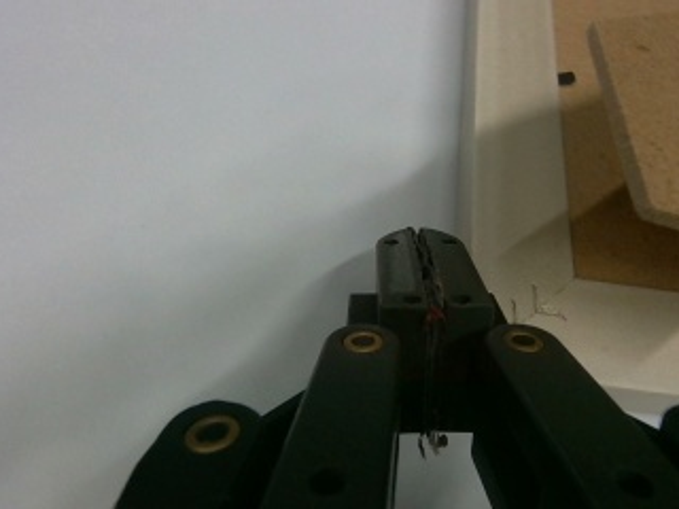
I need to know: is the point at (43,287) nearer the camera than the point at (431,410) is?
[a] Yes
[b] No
b
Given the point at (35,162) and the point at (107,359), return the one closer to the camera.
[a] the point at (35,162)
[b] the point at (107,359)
b
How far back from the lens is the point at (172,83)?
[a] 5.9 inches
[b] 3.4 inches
a
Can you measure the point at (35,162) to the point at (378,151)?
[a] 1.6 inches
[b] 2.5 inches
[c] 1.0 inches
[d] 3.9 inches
d
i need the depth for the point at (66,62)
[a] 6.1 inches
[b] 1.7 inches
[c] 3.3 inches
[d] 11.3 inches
a
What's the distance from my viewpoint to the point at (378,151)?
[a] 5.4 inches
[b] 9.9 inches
a
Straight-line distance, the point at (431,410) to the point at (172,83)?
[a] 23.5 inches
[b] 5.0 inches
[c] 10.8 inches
b
